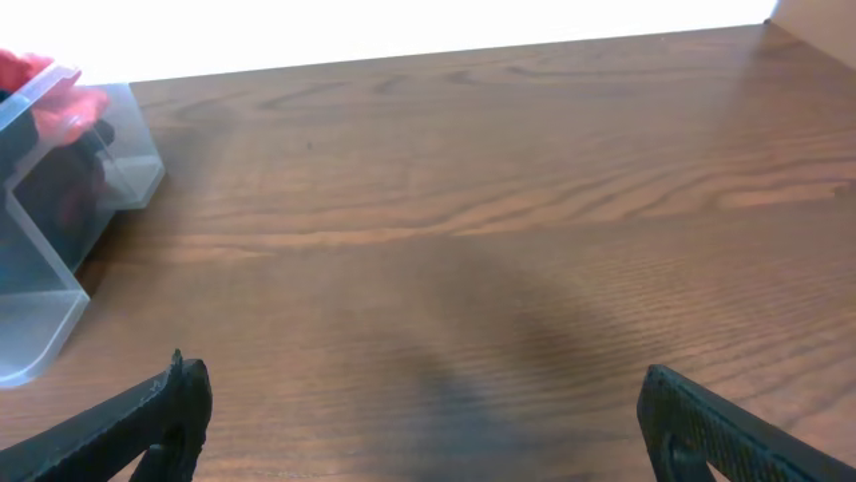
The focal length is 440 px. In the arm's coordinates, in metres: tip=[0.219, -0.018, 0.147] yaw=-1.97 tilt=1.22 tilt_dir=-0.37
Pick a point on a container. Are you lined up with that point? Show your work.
Container: at (40, 287)
Where the gripper would land if it went straight down: below the image
Gap right in the image ≈ -0.284 m
Gap up in the image ≈ 0.147 m
Image right, in the arm's axes = (cos(yaw), sin(yaw)) = (cos(-1.97), sin(-1.97)) = (-0.389, -0.921)
Image up, in the arm's axes = (-sin(yaw), cos(yaw)) = (0.921, -0.389)
Move = gap right × image right + gap up × image up = -0.284 × (-0.389, -0.921) + 0.147 × (0.921, -0.389) = (0.246, 0.204) m
Target = tip + move = (0.219, -0.018) + (0.246, 0.204) = (0.465, 0.186) m
Length of the move = √(0.246² + 0.204²) = 0.320 m
Lined up (within 0.02 m)? 0.320 ≥ 0.02, so no
